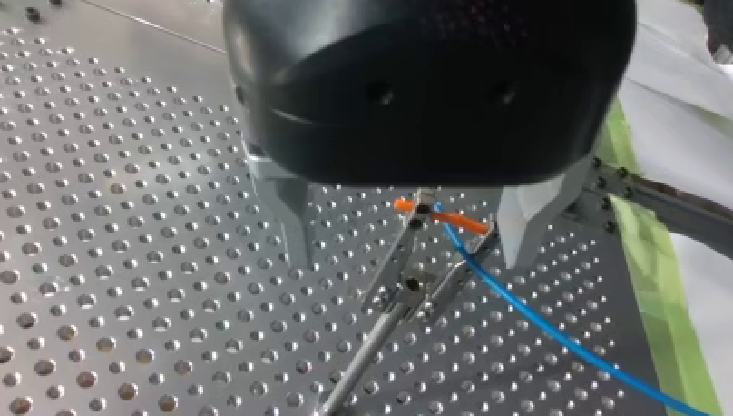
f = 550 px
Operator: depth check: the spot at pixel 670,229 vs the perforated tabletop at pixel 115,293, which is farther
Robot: spot at pixel 670,229
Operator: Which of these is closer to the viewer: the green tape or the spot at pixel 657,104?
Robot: green tape
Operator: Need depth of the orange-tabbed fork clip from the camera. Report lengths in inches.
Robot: 8.4
